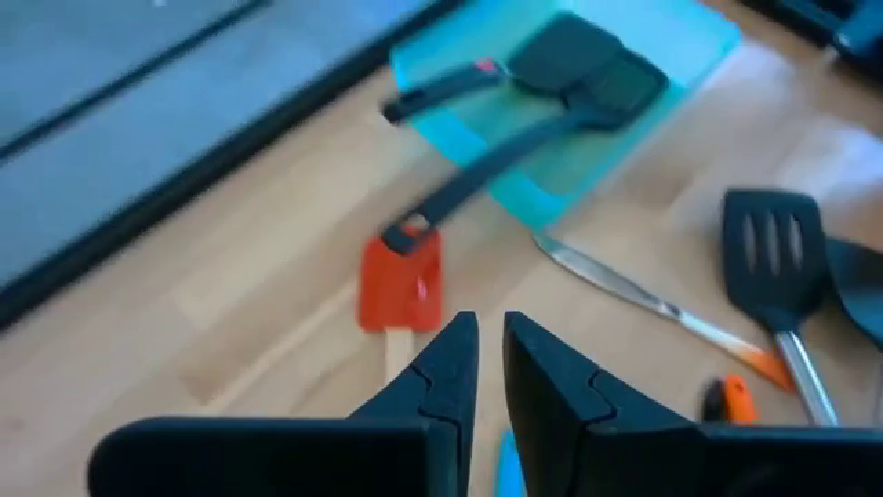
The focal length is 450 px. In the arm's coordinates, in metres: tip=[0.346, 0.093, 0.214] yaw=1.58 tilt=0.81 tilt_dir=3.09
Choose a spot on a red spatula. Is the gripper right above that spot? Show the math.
Red spatula: at (400, 283)
Where the gripper would land: (441, 423)
Error right in the image ~ -0.031 m
Error up in the image ~ 0.098 m
Image right, in the arm's axes = (cos(yaw), sin(yaw)) = (cos(1.58), sin(1.58)) = (-0.009, 1.000)
Image up, in the arm's axes = (-sin(yaw), cos(yaw)) = (-1.000, -0.009)
Move = error right * image right + error up * image up = -0.031 * (-0.009, 1.000) + 0.098 * (-1.000, -0.009) = (-0.098, -0.032) m
New position = tip + move = (0.346, 0.093) + (-0.098, -0.032) = (0.248, 0.061) m
Length of the move = sqrt((-0.098)**2 + (-0.032)**2) = 0.103 m
Lined up (within 0.02 m)? 0.103 >= 0.02, so no
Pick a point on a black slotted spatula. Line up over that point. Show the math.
Black slotted spatula: at (773, 240)
Where the gripper would land: (441, 423)
Error right in the image ~ 0.261 m
Error up in the image ~ 0.131 m
Image right, in the arm's axes = (cos(yaw), sin(yaw)) = (cos(1.58), sin(1.58)) = (-0.009, 1.000)
Image up, in the arm's axes = (-sin(yaw), cos(yaw)) = (-1.000, -0.009)
Move = error right * image right + error up * image up = 0.261 * (-0.009, 1.000) + 0.131 * (-1.000, -0.009) = (-0.133, 0.260) m
New position = tip + move = (0.346, 0.093) + (-0.133, 0.260) = (0.213, 0.353) m
Length of the move = sqrt((-0.133)**2 + 0.260**2) = 0.292 m
Lined up to begin with (within 0.02 m)? 0.292 >= 0.02, so no
